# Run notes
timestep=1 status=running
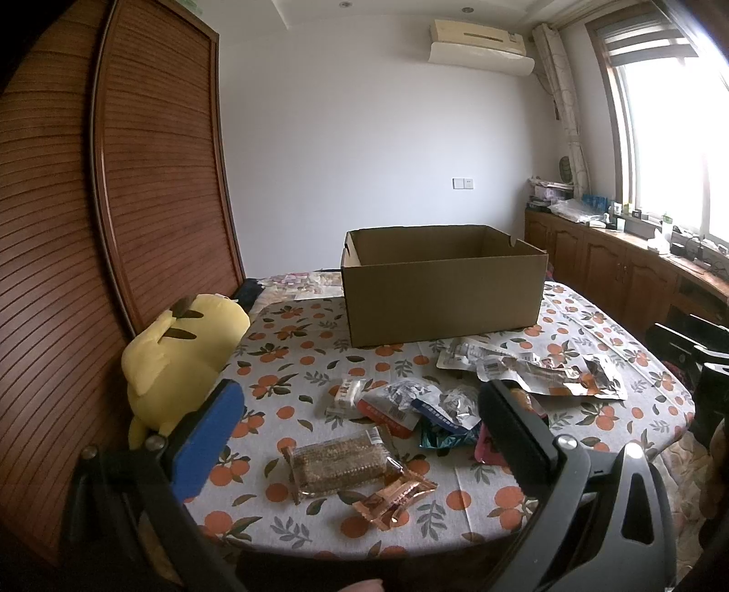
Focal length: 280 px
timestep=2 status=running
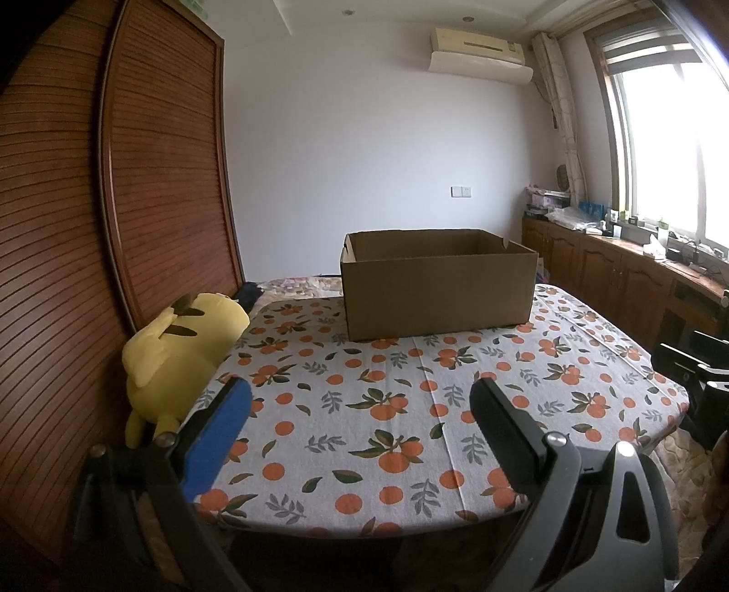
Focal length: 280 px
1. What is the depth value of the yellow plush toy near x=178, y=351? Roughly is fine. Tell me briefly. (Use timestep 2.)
Around 52 centimetres.
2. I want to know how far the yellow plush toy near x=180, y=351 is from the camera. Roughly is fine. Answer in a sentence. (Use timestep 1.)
The yellow plush toy near x=180, y=351 sits about 52 centimetres away.
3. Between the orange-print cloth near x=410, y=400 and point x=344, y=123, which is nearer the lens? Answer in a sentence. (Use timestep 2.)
That would be the orange-print cloth near x=410, y=400.
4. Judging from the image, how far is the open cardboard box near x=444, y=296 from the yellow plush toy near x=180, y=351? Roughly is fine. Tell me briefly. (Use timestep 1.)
About 55 centimetres.
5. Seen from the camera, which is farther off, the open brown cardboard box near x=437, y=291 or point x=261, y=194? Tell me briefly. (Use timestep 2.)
Looks like point x=261, y=194.
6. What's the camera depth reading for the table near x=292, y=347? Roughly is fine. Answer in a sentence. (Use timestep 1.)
The camera is 42 centimetres from the table near x=292, y=347.
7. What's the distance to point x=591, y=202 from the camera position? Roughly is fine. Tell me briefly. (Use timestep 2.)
150 centimetres from the camera.
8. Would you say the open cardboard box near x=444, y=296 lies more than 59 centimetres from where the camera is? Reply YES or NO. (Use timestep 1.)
NO
